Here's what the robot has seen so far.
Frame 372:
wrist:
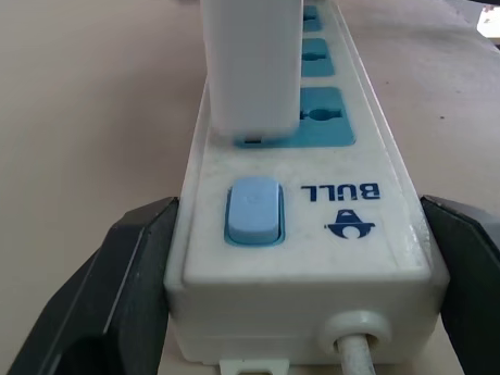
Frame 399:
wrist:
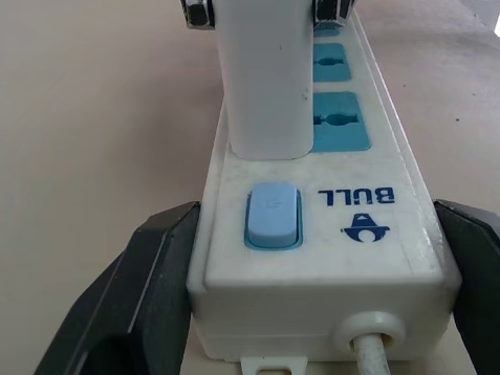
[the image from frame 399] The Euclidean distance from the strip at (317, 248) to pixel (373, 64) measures 9.1 cm.
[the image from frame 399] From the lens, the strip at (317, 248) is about 8.9 cm away.
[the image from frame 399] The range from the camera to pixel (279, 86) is 9.9 cm.
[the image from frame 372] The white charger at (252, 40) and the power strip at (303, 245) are 4.6 cm apart.
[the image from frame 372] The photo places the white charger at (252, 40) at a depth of 9.2 cm.
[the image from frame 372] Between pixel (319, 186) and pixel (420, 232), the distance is 2.5 cm.
